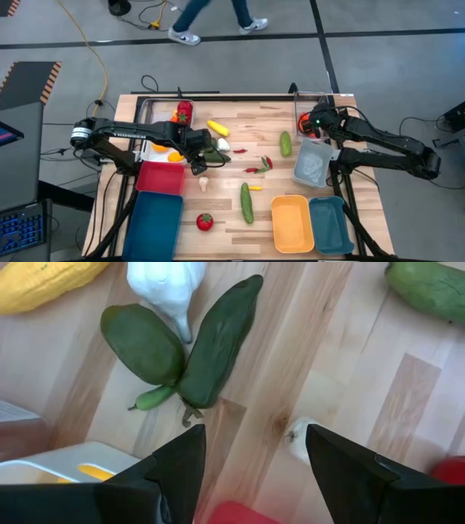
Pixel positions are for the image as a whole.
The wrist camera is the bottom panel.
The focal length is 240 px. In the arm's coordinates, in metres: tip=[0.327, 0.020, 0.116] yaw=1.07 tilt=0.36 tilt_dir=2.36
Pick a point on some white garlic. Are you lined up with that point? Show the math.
White garlic: pixel (167, 283)
Spot straight below the gripper: (233, 415)
Gap right in the image ~ -0.053 m
Gap up in the image ~ 0.101 m
Image right, in the arm's axes = (cos(yaw), sin(yaw)) = (cos(1.07), sin(1.07)) = (0.480, 0.877)
Image up, in the arm's axes = (-sin(yaw), cos(yaw)) = (-0.877, 0.480)
Move = gap right * image right + gap up * image up = -0.053 * (0.480, 0.877) + 0.101 * (-0.877, 0.480) = (-0.114, 0.002) m
Target = tip + move = (0.327, 0.020) + (-0.114, 0.002) = (0.213, 0.022) m
Length of the move = sqrt((-0.114)**2 + 0.002**2) = 0.114 m
Lined up (within 0.02 m)? 0.114 >= 0.02, so no
